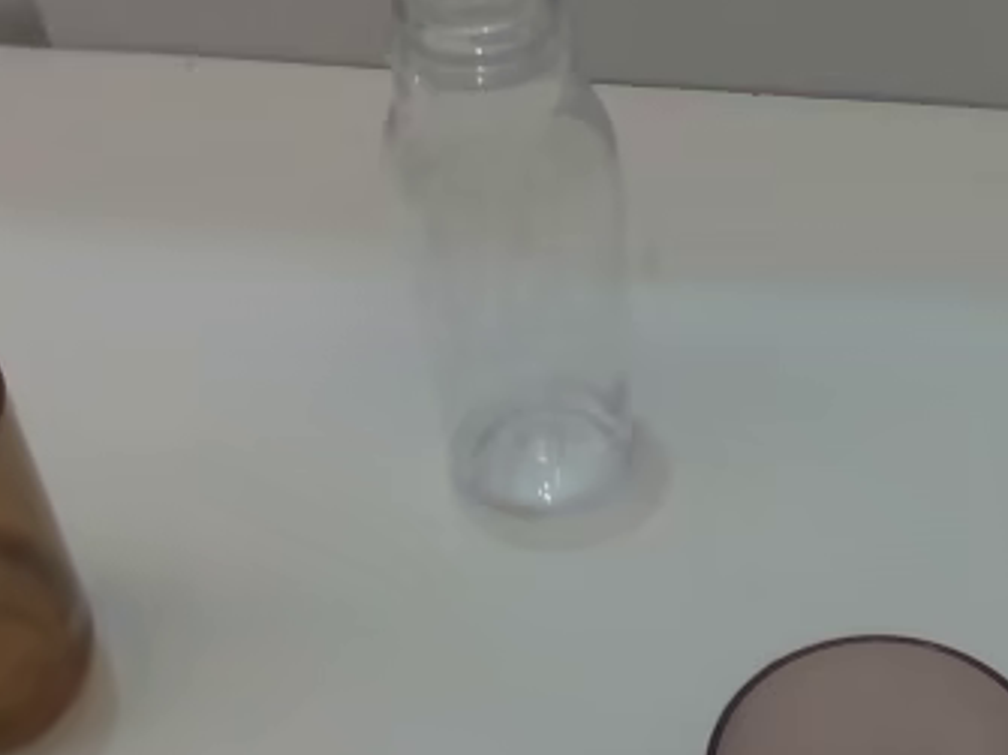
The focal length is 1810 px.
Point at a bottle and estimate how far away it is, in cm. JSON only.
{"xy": [507, 169], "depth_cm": 44.5}
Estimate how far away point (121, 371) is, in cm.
56.7
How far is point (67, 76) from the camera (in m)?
0.687
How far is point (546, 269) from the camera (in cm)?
46.8
